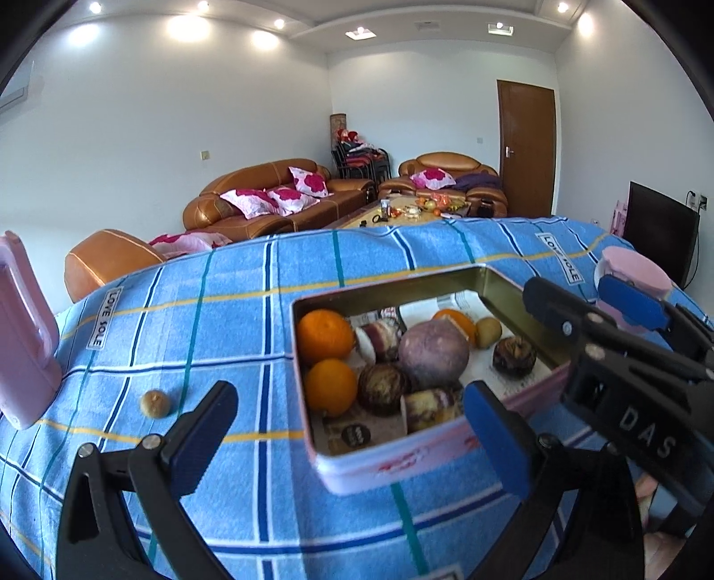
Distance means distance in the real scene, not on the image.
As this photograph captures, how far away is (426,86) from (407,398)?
174.33 inches

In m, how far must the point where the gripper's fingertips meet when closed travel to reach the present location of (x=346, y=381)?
0.041

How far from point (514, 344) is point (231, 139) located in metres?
3.039

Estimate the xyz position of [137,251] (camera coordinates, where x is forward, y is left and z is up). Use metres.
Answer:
(0.810, 0.820, 0.207)

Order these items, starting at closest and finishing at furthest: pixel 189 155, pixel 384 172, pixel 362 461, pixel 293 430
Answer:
pixel 362 461 < pixel 293 430 < pixel 189 155 < pixel 384 172

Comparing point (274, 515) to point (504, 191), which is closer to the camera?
point (274, 515)

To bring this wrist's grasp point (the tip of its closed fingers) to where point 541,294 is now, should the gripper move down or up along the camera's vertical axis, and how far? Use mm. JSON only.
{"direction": "up", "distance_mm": 40}

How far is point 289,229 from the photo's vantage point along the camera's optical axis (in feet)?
6.616

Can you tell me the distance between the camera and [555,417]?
145 millimetres

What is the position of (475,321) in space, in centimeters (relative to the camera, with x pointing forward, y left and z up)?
(24.9, -12.4, -1.6)

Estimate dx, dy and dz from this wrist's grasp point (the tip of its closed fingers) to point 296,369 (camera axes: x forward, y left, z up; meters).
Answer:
(0.026, 0.031, -0.003)

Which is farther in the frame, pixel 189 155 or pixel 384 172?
pixel 384 172

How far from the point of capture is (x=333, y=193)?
112.87 inches

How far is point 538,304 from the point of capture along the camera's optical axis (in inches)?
4.05

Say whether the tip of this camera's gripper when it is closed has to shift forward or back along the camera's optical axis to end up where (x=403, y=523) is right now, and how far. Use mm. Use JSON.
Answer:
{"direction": "back", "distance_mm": 20}

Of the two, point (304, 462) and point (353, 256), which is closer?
point (304, 462)

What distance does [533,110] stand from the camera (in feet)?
7.984

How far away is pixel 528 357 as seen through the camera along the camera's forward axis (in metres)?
0.174

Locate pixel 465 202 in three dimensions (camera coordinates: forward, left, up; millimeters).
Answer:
(2024, -969, 861)

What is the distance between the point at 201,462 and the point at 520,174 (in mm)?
4374

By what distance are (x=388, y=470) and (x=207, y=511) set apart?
11.2 cm

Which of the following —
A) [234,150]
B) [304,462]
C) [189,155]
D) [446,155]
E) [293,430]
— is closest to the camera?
[304,462]

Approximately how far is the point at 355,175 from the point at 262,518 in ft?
12.824

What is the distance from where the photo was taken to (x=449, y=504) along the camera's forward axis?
115 mm

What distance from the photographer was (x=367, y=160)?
334.3 centimetres

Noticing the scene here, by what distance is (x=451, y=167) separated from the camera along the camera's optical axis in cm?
310.0

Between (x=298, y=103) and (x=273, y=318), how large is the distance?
392.2 centimetres
